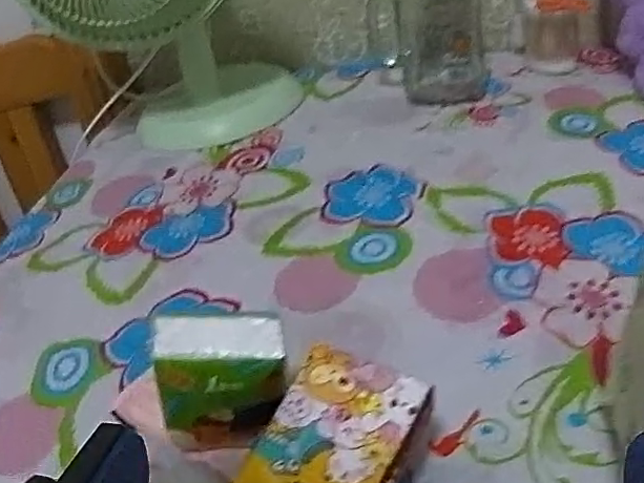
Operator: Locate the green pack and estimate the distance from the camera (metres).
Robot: column 216, row 377, 0.244 meters
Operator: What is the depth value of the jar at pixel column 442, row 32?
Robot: 0.530 meters
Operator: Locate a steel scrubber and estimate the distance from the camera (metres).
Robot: Can't see any steel scrubber
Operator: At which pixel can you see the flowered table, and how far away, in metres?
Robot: column 390, row 210, 0.440 meters
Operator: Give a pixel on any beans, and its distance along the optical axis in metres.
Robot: Not found
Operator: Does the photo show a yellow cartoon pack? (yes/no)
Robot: Yes
